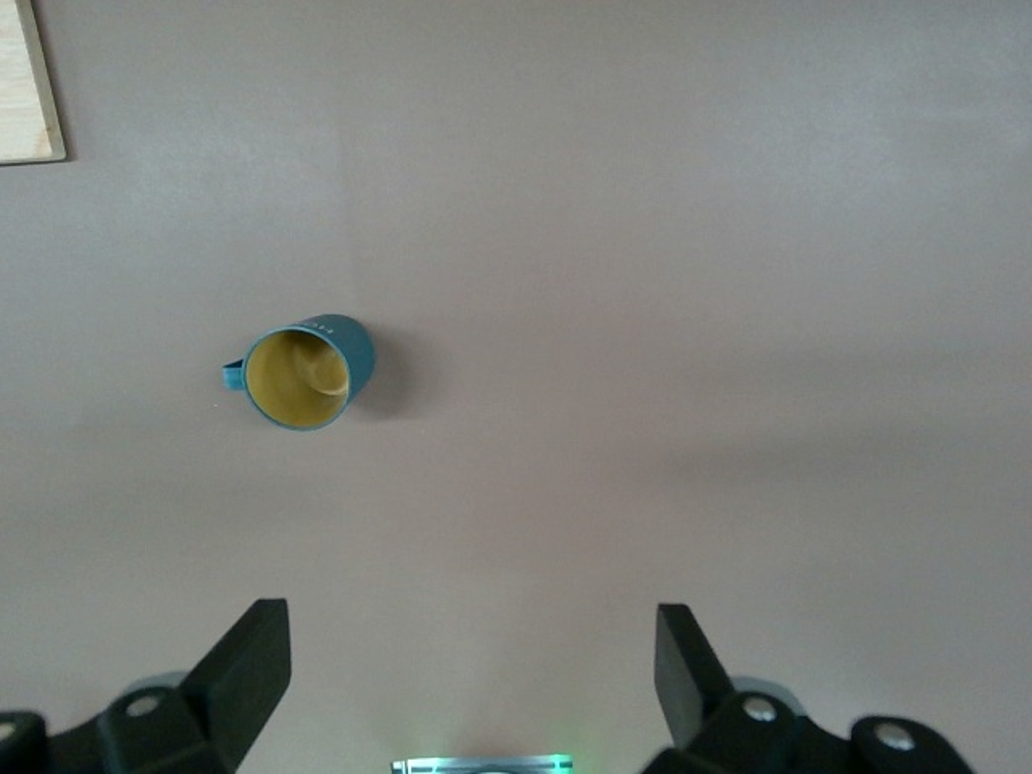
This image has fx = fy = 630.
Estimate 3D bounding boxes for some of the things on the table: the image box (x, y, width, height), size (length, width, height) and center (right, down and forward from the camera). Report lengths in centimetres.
blue mug: [223, 314, 153, 117], [9.0, 8.7, 9.3], [-16.8, -1.9, 51.8] cm

